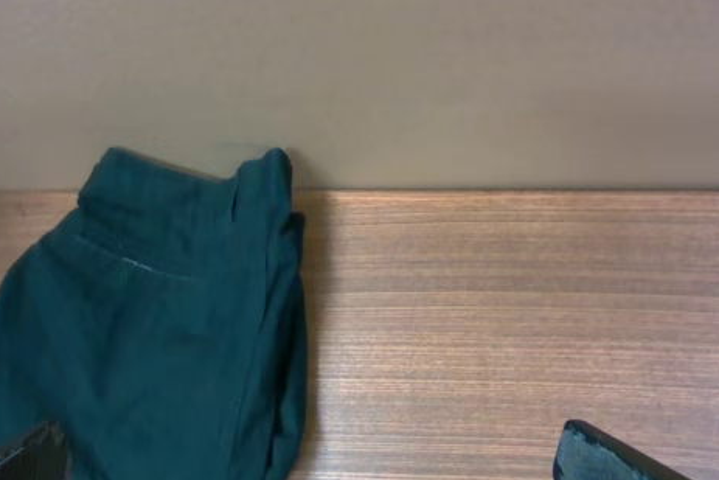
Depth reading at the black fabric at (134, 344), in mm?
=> 398 mm
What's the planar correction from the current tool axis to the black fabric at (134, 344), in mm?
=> 144 mm left; 158 mm down
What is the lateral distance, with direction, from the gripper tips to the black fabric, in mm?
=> 144 mm left
